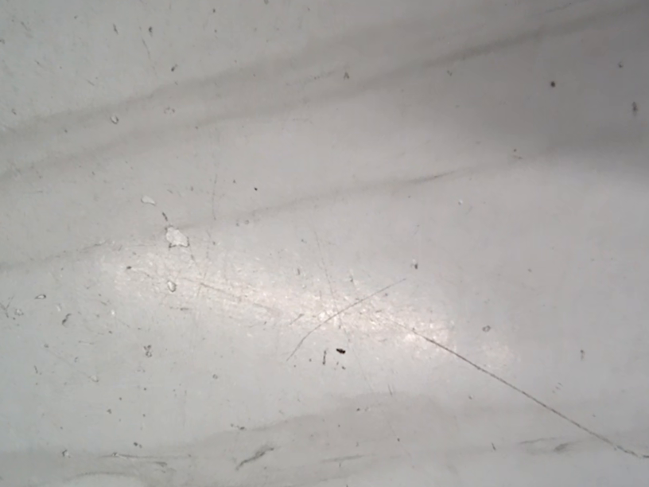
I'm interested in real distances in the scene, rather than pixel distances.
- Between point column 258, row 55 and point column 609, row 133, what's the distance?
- 109 mm
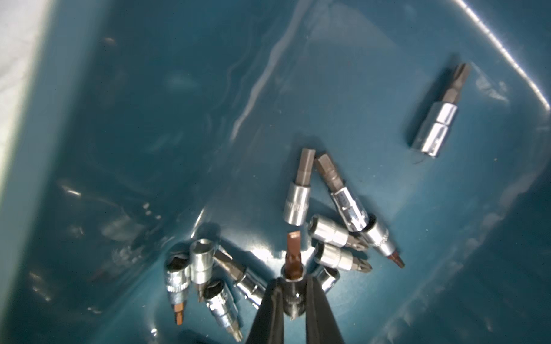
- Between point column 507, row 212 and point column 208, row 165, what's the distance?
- 153 mm
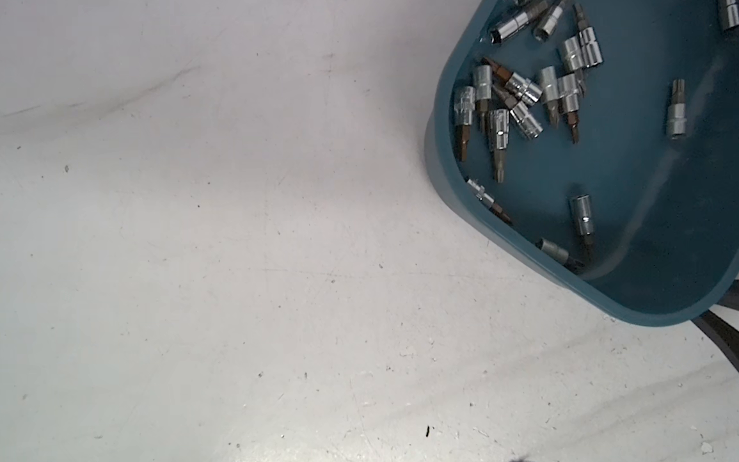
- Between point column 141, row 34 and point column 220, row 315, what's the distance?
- 142 mm
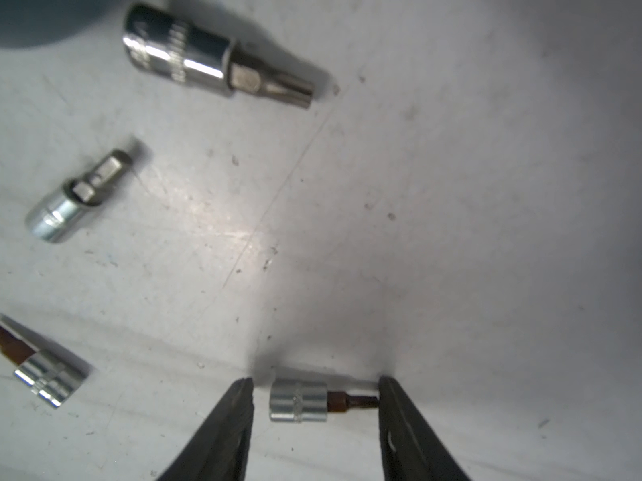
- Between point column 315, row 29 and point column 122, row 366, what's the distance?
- 121 mm
